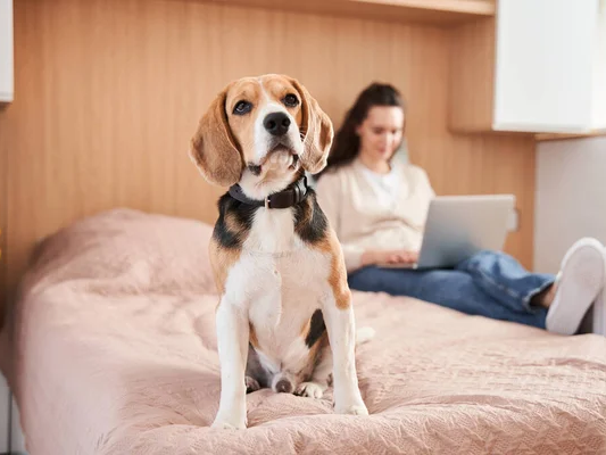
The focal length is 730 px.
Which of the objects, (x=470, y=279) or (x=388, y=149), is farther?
(x=388, y=149)

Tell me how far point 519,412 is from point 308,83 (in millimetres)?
2118

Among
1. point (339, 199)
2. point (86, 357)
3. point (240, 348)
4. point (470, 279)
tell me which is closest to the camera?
point (240, 348)

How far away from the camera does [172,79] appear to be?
2.82 meters

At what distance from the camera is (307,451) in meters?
0.99

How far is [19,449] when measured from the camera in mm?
2098

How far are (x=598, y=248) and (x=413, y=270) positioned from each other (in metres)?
0.74

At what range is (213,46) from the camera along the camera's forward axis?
9.41 feet

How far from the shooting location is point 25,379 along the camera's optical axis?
5.97 ft

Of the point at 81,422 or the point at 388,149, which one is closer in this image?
the point at 81,422

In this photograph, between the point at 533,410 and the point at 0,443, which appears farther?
the point at 0,443

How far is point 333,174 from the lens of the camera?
9.09ft

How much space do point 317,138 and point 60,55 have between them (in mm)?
1775

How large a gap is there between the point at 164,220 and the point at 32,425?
1.01m

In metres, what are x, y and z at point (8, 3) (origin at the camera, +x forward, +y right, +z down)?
(2.20, -0.88, -0.67)

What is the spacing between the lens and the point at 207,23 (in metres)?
2.85

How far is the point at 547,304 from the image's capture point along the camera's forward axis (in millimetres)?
1943

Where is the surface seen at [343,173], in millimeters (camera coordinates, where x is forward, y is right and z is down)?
(2790, 157, -207)

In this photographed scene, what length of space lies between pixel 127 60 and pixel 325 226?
1826mm

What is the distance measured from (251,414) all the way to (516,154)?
2619mm

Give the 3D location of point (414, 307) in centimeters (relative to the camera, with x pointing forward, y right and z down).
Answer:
(210, 32, 23)

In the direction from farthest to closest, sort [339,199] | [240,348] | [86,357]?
[339,199]
[86,357]
[240,348]

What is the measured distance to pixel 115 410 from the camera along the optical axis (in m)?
1.16
